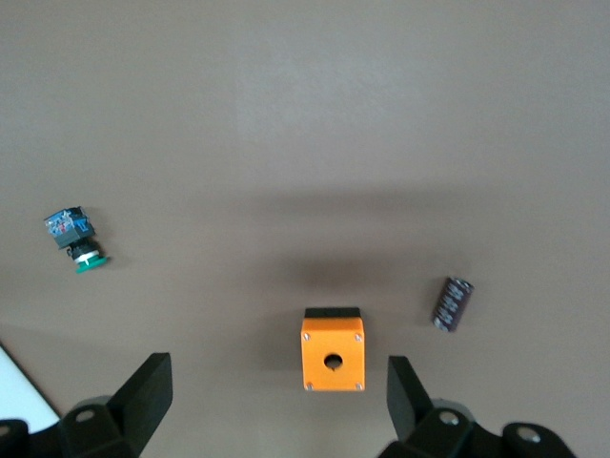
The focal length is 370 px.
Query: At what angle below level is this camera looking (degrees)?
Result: 75°
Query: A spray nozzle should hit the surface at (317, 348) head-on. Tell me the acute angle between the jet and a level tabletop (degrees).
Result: 87°
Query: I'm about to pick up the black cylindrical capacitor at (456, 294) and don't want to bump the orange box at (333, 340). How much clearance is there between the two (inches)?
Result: 3.5 inches
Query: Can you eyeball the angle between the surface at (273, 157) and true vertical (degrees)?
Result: 90°
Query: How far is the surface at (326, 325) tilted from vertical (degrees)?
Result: 0°
